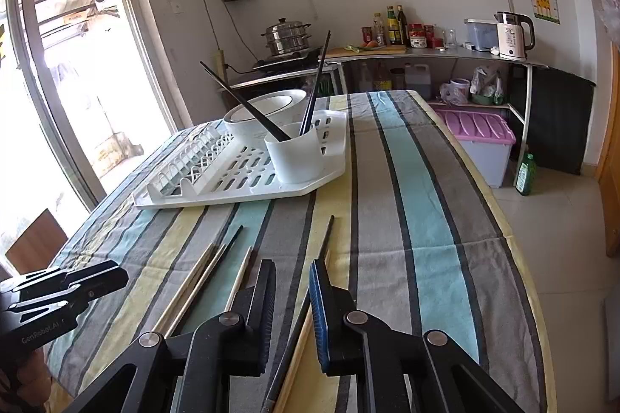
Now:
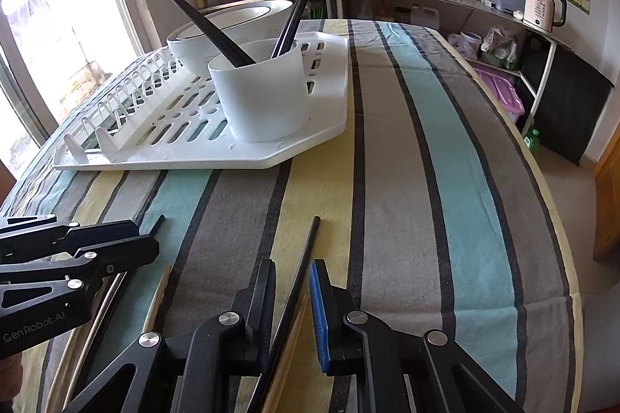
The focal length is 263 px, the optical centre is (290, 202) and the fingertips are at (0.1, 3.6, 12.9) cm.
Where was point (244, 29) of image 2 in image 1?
[279, 115]
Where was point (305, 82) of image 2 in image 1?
[320, 148]
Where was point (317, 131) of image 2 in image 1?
[328, 173]
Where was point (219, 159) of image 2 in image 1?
[273, 192]
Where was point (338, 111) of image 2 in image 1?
[341, 162]
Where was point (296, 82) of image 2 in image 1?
[315, 148]
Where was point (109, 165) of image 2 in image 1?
[192, 203]
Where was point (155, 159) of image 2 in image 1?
[229, 196]
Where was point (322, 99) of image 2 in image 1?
[330, 157]
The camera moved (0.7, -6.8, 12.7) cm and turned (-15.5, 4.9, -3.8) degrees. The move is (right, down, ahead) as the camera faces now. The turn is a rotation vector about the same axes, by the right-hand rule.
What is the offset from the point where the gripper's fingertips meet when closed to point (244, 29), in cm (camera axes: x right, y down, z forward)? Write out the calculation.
In image 1: (279, 115)
Lens distortion: too large to triangulate
Depth ≈ 20.4 cm
Right of the camera ≈ -4.3 cm
Down from the camera ≈ -16.2 cm
From the fingertips = (right, down, depth) − fingertips = (-4.3, -16.2, 20.4) − (0.1, 3.6, 12.9) = (-4.4, -19.8, 7.5) cm
Between the fingers? no
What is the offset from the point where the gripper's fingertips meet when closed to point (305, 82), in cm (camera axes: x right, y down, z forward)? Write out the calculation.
In image 1: (320, 148)
Lens distortion: too large to triangulate
Depth ≈ 17.5 cm
Right of the camera ≈ 1.1 cm
Down from the camera ≈ -8.6 cm
From the fingertips = (right, down, depth) − fingertips = (1.1, -8.6, 17.5) − (0.1, 3.6, 12.9) = (1.0, -12.2, 4.6) cm
Between the fingers? no
